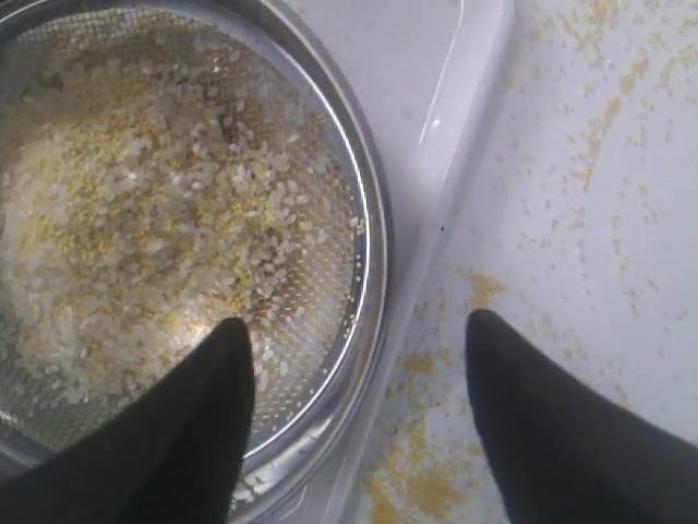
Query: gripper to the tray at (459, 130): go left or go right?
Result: Confirmed: right.
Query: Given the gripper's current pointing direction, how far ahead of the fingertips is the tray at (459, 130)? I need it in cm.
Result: Approx. 11.7 cm.
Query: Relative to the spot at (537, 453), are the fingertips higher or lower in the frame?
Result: The fingertips are higher in the frame.
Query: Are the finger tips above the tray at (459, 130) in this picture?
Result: No.
